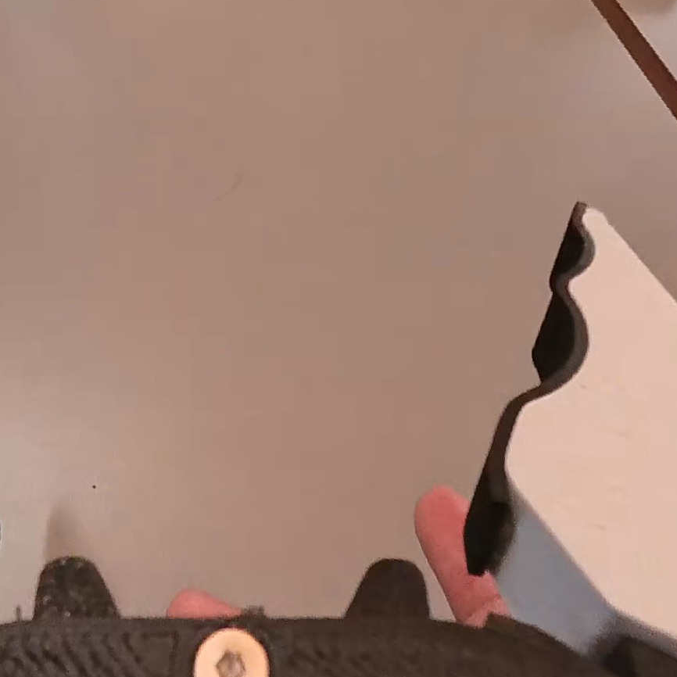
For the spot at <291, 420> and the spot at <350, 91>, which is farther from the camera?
The spot at <350, 91>, it's more distant.
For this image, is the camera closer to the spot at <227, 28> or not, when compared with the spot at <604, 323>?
no
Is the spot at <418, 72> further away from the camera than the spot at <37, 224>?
yes
